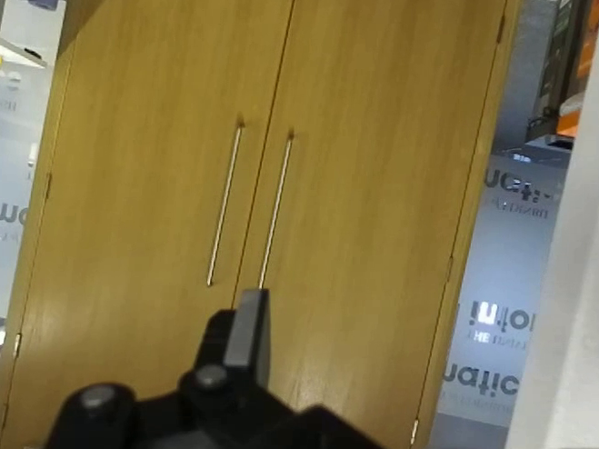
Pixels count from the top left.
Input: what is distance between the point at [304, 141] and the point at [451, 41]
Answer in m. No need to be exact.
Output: 0.7 metres.
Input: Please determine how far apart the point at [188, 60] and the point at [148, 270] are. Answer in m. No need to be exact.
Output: 0.9 metres.
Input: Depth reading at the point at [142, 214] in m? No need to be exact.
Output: 2.5 metres.
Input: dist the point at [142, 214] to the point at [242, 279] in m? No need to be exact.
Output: 0.5 metres.
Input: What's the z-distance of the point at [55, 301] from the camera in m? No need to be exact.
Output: 2.6 metres.
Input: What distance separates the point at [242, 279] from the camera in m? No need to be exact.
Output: 2.5 metres.
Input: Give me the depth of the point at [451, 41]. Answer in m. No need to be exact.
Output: 2.5 metres.
